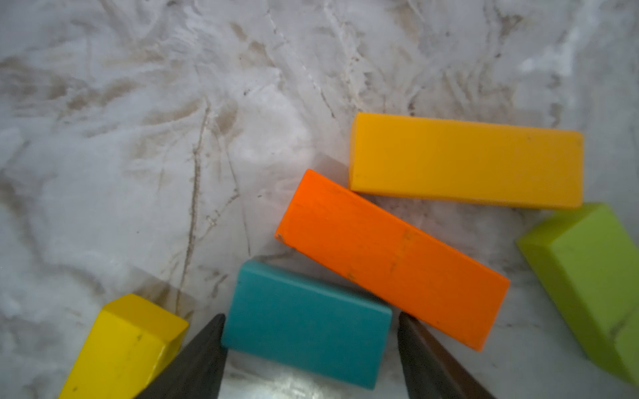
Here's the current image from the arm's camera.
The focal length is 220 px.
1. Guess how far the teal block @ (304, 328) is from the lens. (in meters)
0.083 m
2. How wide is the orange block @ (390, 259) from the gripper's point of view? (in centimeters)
2.9 cm
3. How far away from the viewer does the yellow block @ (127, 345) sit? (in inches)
3.3 in
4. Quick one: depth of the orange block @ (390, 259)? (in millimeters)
86 mm
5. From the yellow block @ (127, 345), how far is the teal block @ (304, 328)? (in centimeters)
6.6 cm
